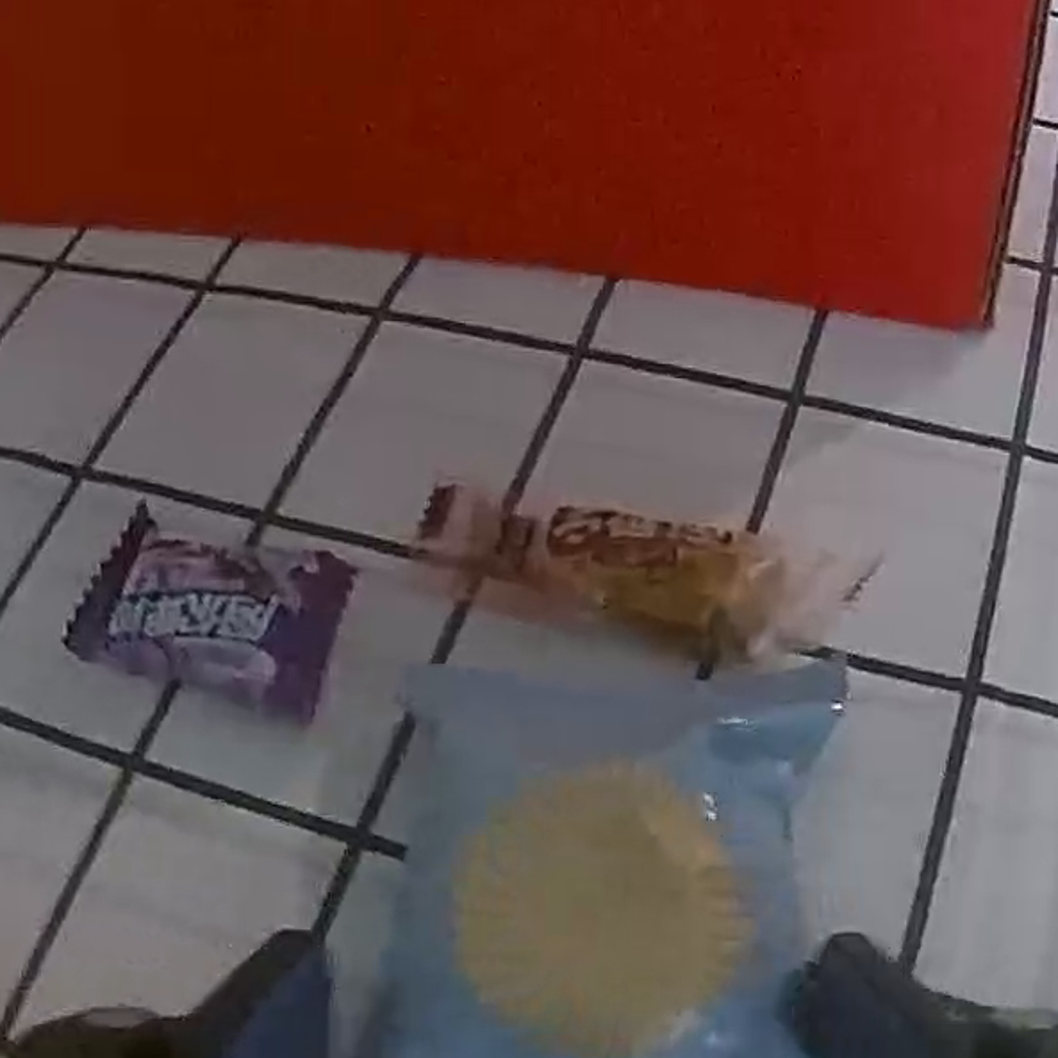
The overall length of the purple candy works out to 1.5 inches.
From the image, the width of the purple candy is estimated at 0.8 inches.
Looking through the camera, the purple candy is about 7.6 inches away.
